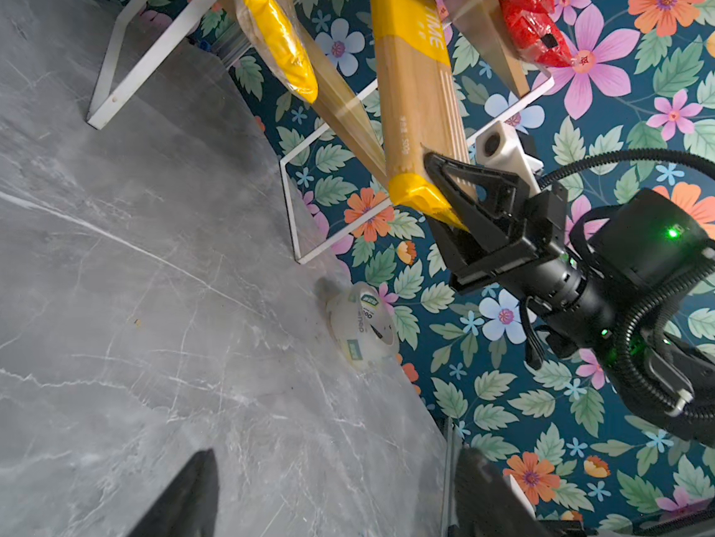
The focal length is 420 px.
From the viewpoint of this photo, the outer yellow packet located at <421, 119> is 32 cm away.
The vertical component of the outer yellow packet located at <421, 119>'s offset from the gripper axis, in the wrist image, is 2 cm up.
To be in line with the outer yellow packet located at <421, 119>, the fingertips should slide 6 cm to the right.
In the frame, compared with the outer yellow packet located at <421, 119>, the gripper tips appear lower.
